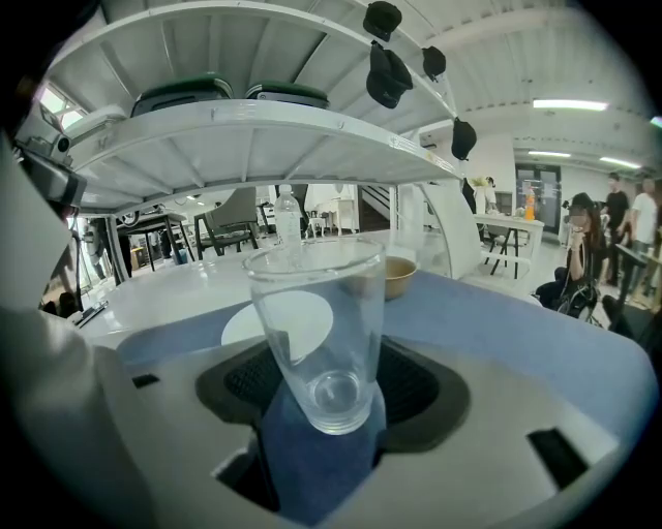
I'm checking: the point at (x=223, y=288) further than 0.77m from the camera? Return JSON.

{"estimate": false}

